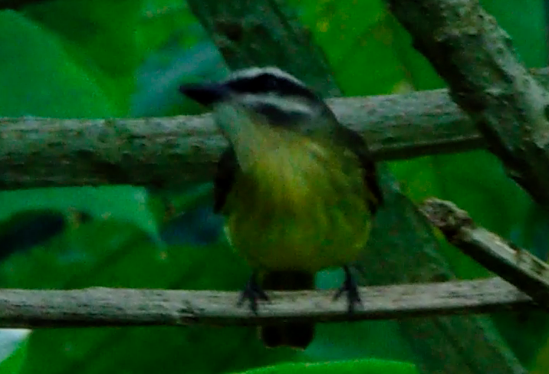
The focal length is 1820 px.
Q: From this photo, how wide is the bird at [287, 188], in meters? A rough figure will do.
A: Somewhere near 0.06 meters.
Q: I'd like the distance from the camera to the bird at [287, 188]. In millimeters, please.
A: It's about 660 millimeters away.
